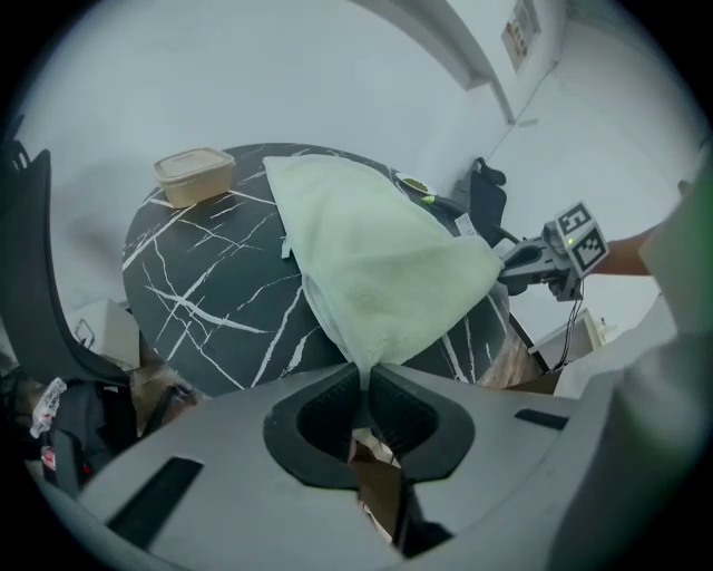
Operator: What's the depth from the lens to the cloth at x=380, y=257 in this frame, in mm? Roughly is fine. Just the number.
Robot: 180
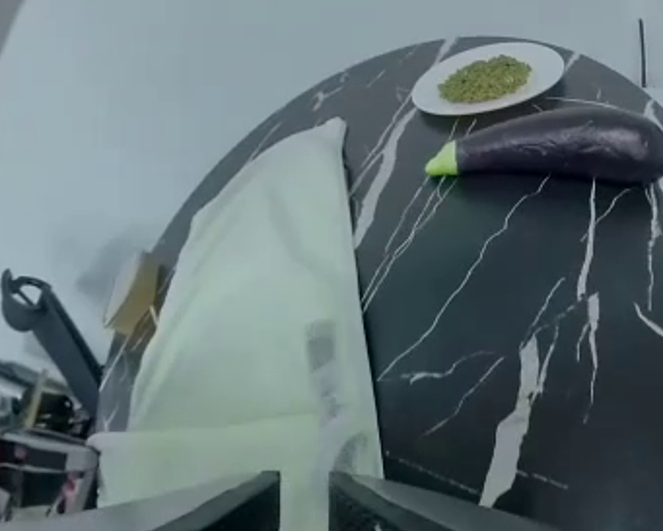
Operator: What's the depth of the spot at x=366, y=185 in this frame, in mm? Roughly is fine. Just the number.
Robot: 284
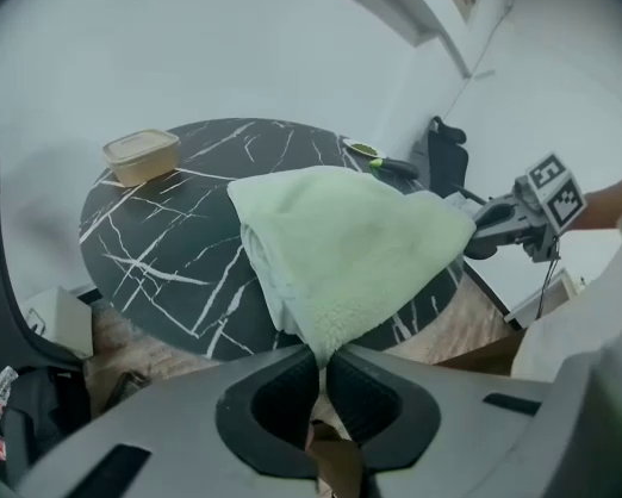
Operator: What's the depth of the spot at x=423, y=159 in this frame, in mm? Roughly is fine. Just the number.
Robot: 1331
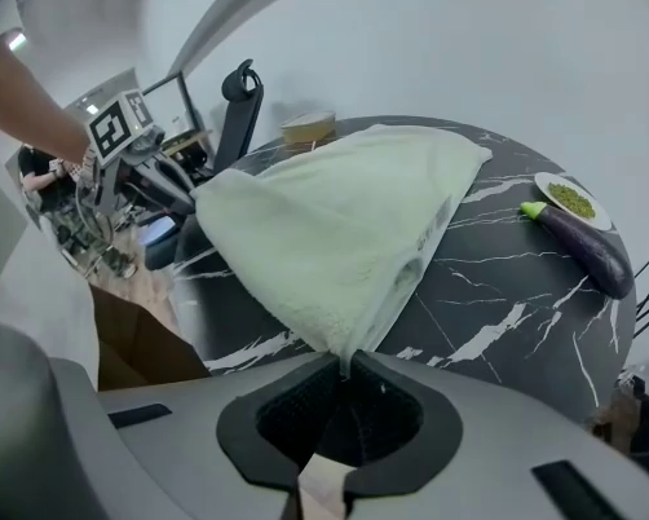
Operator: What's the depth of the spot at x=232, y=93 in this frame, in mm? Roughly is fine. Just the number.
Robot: 731
